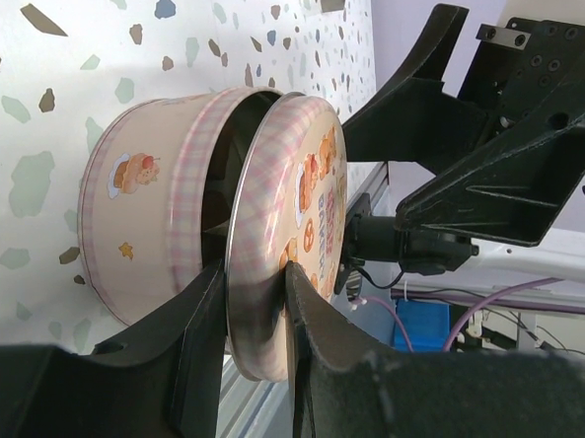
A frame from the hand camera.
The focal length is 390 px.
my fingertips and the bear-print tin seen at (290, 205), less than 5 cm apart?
Yes
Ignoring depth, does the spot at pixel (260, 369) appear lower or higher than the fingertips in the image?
Lower
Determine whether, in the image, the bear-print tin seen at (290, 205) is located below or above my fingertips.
Above
